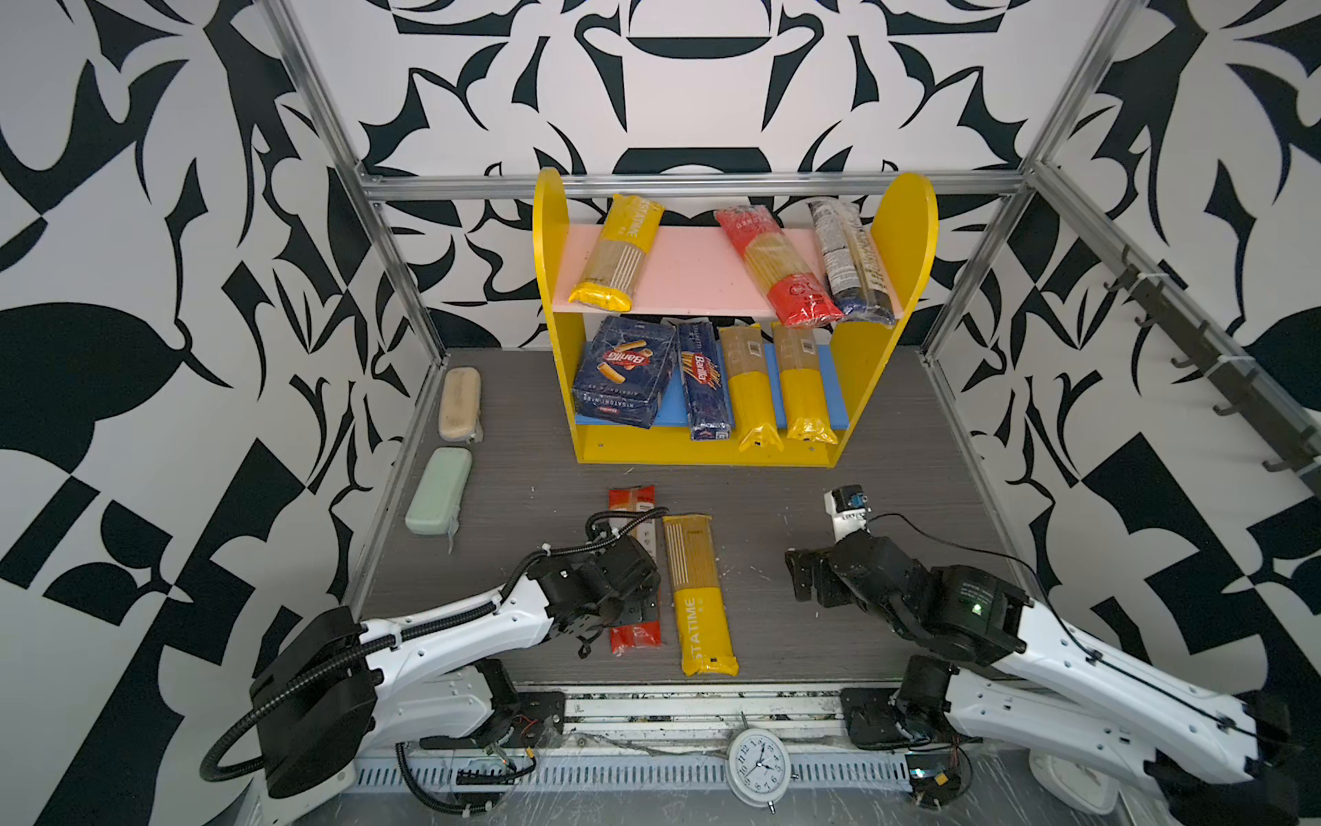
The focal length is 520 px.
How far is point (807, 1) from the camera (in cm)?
75.8
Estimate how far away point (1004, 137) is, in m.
0.902
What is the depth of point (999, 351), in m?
1.035
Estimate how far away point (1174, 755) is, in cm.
44.3
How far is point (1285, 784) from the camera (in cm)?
40.0
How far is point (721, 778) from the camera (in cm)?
70.9
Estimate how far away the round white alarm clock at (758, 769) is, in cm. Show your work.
Real size ~ 8.4 cm
Endpoints: (726, 769), (790, 769)
Size in the image = 790 - 726 = 64 px
Distance = focal length * real size / size in the image = 520 * 8.4 / 64 = 68.2 cm
